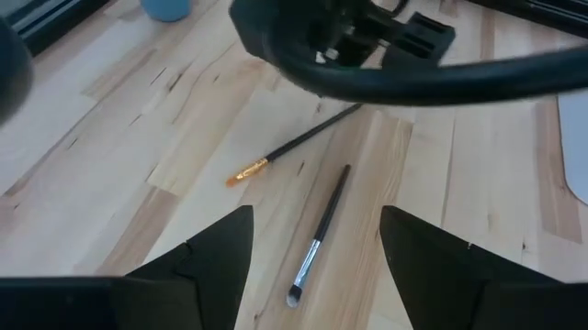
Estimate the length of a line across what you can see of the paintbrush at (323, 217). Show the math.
Real span ≈ 13.5 cm
Edges: (289, 306), (345, 165)
Apparent span = √((345 - 289)² + (306 - 165)²) = 152 px
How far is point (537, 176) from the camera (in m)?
0.309
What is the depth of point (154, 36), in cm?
35.0
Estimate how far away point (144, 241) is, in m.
0.233
